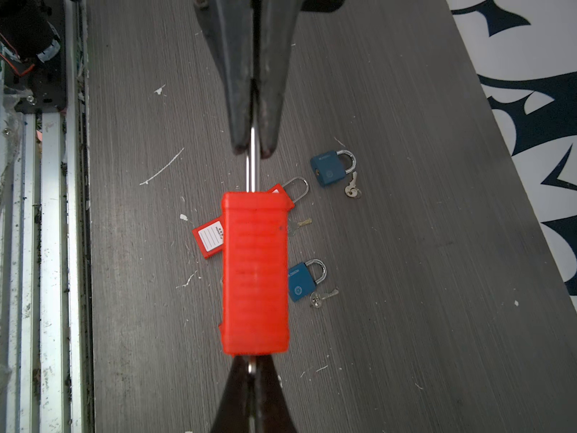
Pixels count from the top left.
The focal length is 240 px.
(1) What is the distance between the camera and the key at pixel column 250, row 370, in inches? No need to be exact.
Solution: ~3 in
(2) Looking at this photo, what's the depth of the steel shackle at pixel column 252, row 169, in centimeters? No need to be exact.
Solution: ~8 cm
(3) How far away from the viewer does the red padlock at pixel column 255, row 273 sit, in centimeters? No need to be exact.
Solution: ~7 cm
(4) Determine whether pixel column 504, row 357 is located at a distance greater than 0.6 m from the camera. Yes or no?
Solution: no
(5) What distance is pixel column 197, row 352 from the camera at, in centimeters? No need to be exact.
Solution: ~28 cm
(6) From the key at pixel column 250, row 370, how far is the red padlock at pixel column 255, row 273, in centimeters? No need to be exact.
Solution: ~3 cm
